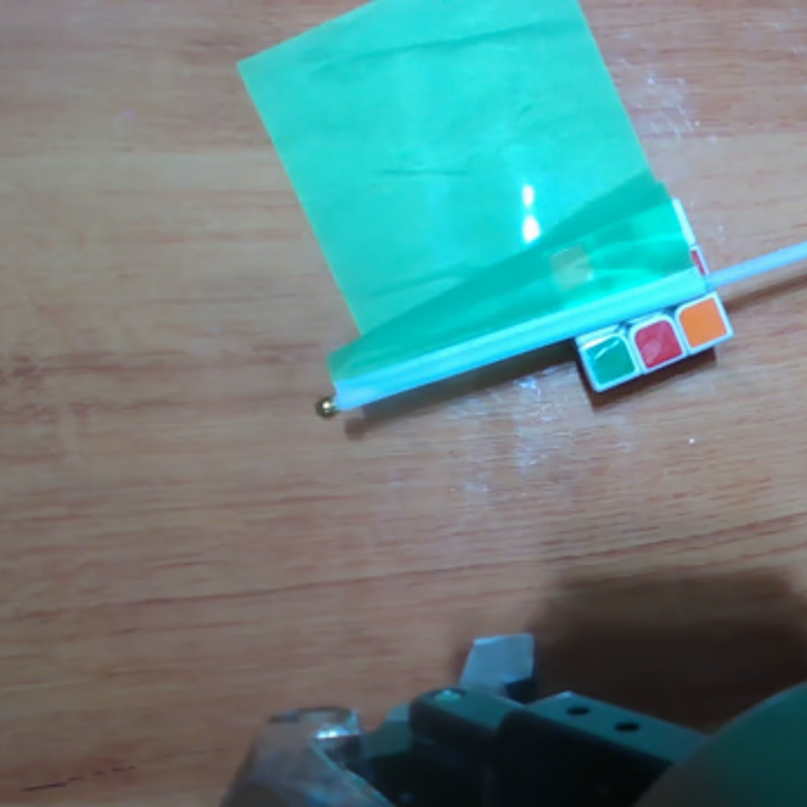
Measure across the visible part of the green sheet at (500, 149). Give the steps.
Actual size ≈ 13.9 cm
Opposite edges: (305, 209), (624, 112)
Size in the image = √((624 - 305)² + (209 - 112)²) = 333 px
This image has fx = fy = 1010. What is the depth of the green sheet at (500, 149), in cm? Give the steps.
Distance from the camera = focal length × actual size / size in the image = 1010 × 13.9 / 333 = 42.2 cm
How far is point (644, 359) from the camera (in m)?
0.371
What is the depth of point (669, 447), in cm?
42.6
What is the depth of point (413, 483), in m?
0.425
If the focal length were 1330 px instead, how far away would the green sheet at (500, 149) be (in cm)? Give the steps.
Distance from the camera = focal length × actual size / size in the image = 1330 × 13.9 / 333 = 55.5 cm
